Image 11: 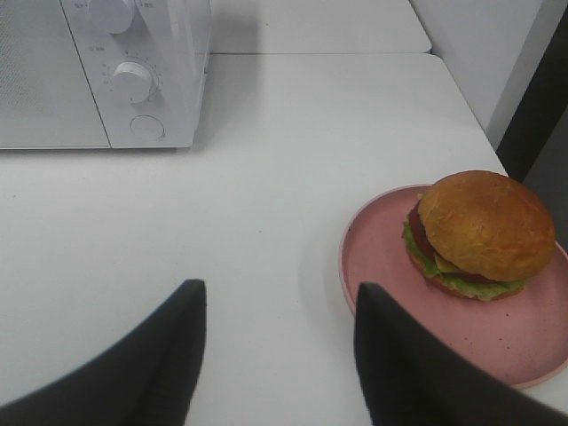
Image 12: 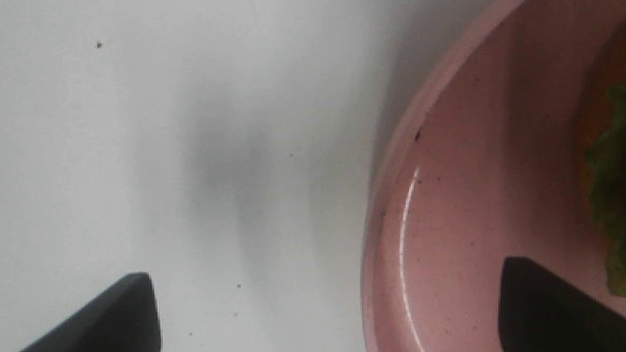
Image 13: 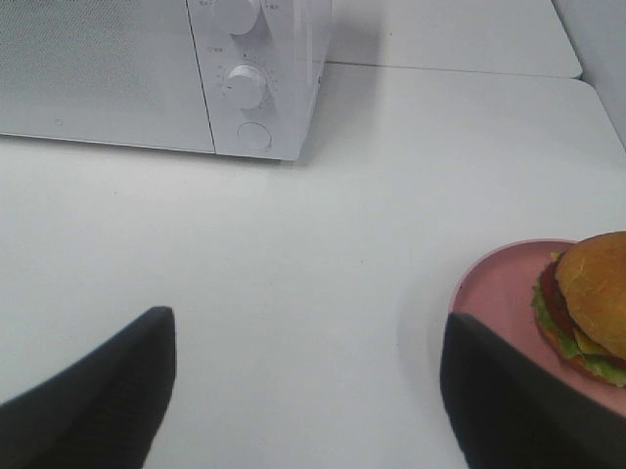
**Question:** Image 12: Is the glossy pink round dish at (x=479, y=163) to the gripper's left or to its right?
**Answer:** Relative to my fingers, the glossy pink round dish at (x=479, y=163) is on my right.

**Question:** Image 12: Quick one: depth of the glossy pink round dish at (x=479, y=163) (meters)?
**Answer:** The glossy pink round dish at (x=479, y=163) is at a depth of 0.167 m.

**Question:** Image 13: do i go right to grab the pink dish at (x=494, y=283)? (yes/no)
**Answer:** yes

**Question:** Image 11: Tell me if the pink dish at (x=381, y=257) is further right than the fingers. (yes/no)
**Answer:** yes

